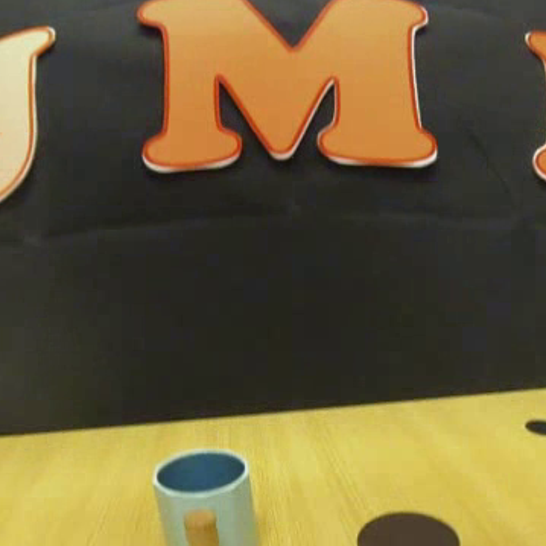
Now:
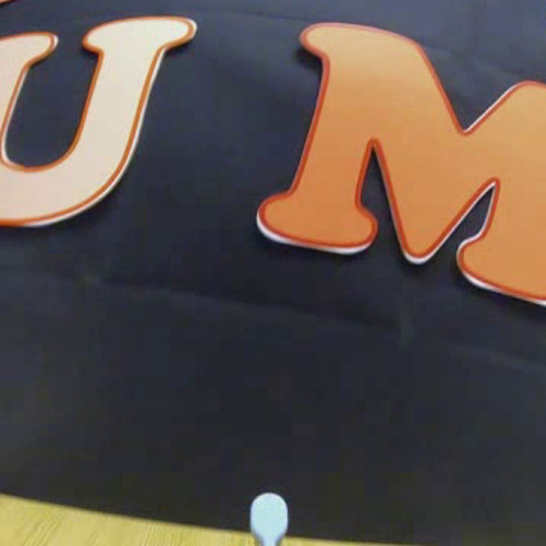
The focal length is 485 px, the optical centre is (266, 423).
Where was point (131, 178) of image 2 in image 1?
[41, 156]
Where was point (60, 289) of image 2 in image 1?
[12, 255]
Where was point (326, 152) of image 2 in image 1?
[182, 96]
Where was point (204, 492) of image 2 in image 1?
[182, 391]
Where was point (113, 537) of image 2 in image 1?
[107, 443]
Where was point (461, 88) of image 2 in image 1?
[283, 16]
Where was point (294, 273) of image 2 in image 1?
[188, 191]
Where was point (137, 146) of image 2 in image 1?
[38, 132]
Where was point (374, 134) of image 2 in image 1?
[218, 71]
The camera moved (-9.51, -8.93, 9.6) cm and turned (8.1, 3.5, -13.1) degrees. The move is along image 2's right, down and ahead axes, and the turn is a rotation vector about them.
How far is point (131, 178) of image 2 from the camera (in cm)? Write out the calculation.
In image 1: (41, 156)
Lens distortion: too large to triangulate
Depth ≈ 44.0 cm
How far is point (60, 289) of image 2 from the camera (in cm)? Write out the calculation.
In image 1: (12, 255)
Lens distortion: too large to triangulate
Depth ≈ 48.7 cm
